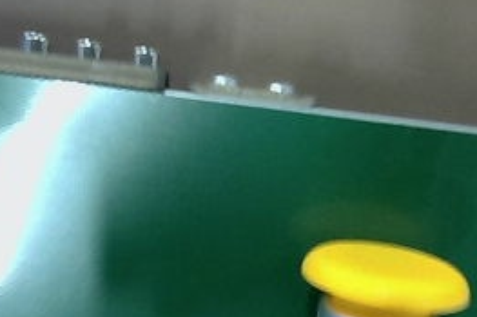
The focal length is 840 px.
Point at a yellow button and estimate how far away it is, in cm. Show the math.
Pixel: (383, 283)
Edge pixels: (301, 269), (469, 297)
Size in pixels = sqrt((469 - 301)^2 + (297 - 269)^2) = 170 px
Physical size ≈ 4.4 cm
Depth = focal length * physical size / size in pixels = 840 * 4.4 / 170 = 21.7 cm
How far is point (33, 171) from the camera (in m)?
0.217
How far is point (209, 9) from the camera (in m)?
0.281
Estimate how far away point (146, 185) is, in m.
0.217
